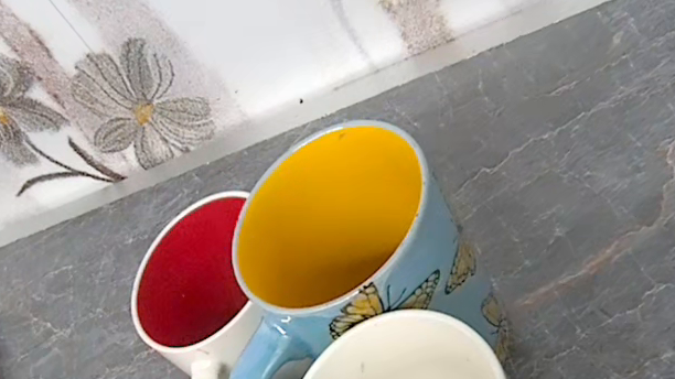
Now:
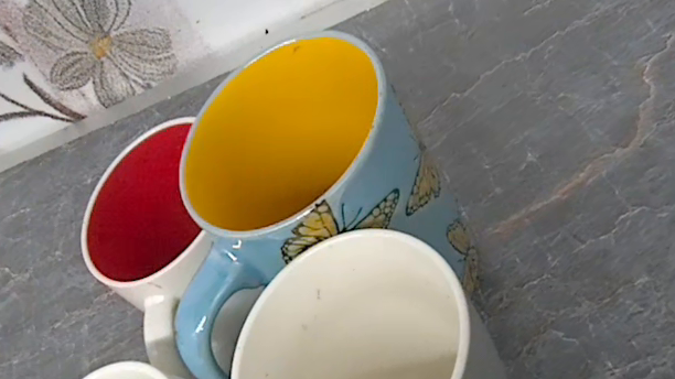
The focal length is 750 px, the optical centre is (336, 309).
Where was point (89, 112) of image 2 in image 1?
[129, 173]
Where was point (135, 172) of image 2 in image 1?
[183, 242]
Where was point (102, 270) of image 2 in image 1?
[150, 334]
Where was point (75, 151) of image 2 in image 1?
[116, 211]
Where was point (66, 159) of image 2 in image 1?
[107, 219]
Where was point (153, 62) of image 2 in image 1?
[193, 128]
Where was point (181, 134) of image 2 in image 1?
[231, 210]
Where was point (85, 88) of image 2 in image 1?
[126, 151]
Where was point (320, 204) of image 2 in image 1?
[367, 285]
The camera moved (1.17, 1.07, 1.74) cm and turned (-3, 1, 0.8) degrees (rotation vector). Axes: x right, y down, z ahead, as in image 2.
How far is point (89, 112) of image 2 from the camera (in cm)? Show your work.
In image 1: (129, 173)
Lens distortion: small, but non-square pixels can throw off triangulation
Estimated depth ≈ 58.4 cm
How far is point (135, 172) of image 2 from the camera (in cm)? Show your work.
In image 1: (183, 242)
Lens distortion: small, but non-square pixels can throw off triangulation
Estimated depth ≈ 36.3 cm
